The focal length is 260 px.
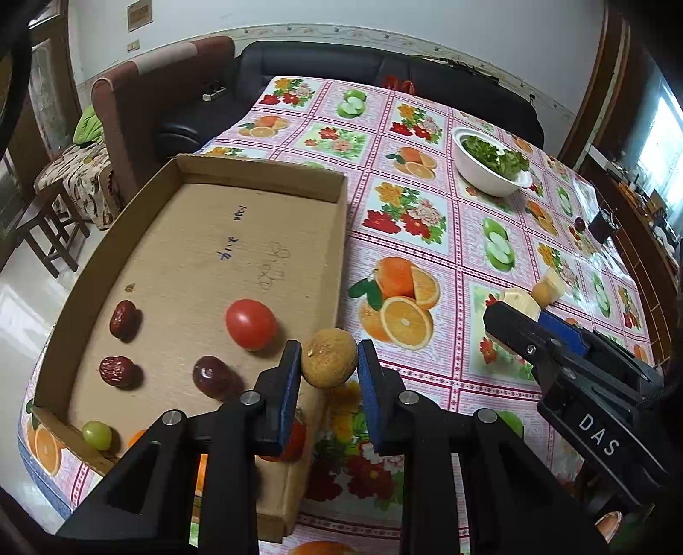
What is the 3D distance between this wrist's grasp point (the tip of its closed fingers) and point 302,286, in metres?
0.09

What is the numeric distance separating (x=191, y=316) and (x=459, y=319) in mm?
224

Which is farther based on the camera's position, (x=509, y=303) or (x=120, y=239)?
(x=120, y=239)

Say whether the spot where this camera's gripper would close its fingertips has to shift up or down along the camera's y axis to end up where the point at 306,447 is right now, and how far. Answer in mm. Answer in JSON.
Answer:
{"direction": "down", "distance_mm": 55}

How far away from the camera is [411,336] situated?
0.658 feet

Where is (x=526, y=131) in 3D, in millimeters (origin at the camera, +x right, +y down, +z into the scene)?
(1138, -856, 1012)

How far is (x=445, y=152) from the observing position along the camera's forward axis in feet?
1.26

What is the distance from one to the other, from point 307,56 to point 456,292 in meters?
1.47

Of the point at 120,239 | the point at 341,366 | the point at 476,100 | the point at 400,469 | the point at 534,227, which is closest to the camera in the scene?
the point at 341,366

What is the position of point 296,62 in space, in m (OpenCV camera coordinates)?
(-0.171, -1.176, 1.056)

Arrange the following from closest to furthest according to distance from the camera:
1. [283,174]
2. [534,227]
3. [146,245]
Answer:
[146,245] < [283,174] < [534,227]

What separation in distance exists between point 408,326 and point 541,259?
0.25 m

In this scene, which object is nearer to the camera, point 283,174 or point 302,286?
point 302,286

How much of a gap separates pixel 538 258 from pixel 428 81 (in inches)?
49.34

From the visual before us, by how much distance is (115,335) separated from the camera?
151mm

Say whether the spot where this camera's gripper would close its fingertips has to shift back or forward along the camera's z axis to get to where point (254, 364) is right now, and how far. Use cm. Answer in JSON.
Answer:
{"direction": "forward", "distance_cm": 3.9}

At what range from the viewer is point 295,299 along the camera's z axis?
0.666 feet

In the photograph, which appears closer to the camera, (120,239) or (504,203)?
(120,239)

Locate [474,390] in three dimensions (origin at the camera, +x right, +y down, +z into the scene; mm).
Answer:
(117, 89, 175)

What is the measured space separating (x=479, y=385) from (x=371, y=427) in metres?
0.15

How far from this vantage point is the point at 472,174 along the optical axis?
317mm

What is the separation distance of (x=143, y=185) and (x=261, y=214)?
124.9cm

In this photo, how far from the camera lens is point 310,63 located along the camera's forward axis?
1.05 m

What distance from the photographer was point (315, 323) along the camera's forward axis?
19.4 centimetres

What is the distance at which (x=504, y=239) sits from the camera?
0.28 m

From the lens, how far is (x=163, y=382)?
150 mm

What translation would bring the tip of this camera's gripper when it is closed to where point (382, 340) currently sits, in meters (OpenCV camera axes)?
(0.042, 0.011, 0.066)
